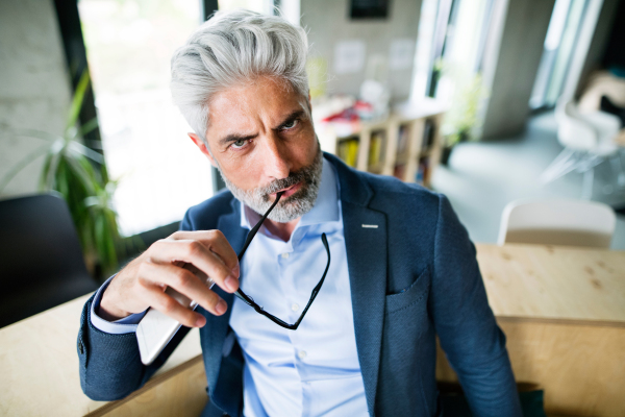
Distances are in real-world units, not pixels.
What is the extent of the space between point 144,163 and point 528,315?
2474 mm

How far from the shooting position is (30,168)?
205cm

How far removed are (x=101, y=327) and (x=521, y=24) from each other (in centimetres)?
574

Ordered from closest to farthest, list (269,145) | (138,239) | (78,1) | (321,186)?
(269,145), (321,186), (78,1), (138,239)

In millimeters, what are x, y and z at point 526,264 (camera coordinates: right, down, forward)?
(759, 198, 1257)

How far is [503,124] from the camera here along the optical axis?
537 cm

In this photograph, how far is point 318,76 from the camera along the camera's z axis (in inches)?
123

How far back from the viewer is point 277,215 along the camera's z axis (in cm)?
88

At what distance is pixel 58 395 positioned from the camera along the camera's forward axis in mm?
847

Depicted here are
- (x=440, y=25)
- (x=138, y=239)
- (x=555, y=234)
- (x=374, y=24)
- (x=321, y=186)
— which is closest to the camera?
(x=321, y=186)

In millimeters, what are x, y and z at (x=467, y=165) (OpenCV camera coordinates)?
(1967, -550, 4504)

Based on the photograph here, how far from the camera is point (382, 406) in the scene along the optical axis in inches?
35.9

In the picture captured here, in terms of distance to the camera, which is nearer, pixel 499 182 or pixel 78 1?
pixel 78 1

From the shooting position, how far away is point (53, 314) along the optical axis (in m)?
1.03

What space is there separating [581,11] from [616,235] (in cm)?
468

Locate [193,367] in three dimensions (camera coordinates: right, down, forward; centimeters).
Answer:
(-34, 45, 101)

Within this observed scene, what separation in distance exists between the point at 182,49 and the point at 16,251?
1378mm

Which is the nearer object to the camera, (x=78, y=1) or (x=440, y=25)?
(x=78, y=1)

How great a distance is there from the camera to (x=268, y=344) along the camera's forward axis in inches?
37.9

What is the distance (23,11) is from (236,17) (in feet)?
5.62

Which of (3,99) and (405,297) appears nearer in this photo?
(405,297)

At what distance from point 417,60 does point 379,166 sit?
1616mm

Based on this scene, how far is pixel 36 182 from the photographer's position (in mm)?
2104
